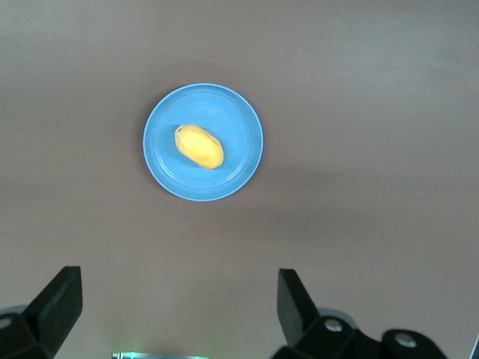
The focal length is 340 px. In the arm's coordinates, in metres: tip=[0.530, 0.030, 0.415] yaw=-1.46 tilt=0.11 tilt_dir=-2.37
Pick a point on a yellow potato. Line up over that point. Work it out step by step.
Yellow potato: pixel (195, 142)
Spot straight below the gripper: (179, 146)
Gap right in the picture: about 0.025 m
Gap up in the picture: about 0.007 m
Picture right, in the arm's axes = (cos(yaw), sin(yaw)) = (cos(-1.46), sin(-1.46)) = (0.111, -0.994)
Picture up, in the arm's axes = (-sin(yaw), cos(yaw)) = (0.994, 0.111)
Move = gap right * picture right + gap up * picture up = 0.025 * (0.111, -0.994) + 0.007 * (0.994, 0.111) = (0.010, -0.024) m
New position = tip + move = (0.530, 0.030) + (0.010, -0.024) = (0.540, 0.006) m
Distance to move = sqrt(0.010^2 + (-0.024)^2) = 0.026 m
Lined up to begin with (within 0.02 m)? 0.026 >= 0.02, so no
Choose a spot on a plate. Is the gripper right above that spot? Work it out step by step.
Plate: pixel (208, 105)
Spot straight below the gripper: (179, 146)
Gap right in the picture: about 0.050 m
Gap up in the picture: about 0.060 m
Picture right, in the arm's axes = (cos(yaw), sin(yaw)) = (cos(-1.46), sin(-1.46)) = (0.111, -0.994)
Picture up, in the arm's axes = (-sin(yaw), cos(yaw)) = (0.994, 0.111)
Move = gap right * picture right + gap up * picture up = 0.050 * (0.111, -0.994) + 0.060 * (0.994, 0.111) = (0.065, -0.043) m
New position = tip + move = (0.530, 0.030) + (0.065, -0.043) = (0.595, -0.013) m
Distance to move = sqrt(0.065^2 + (-0.043)^2) = 0.078 m
Lined up (within 0.02 m)? 0.078 >= 0.02, so no
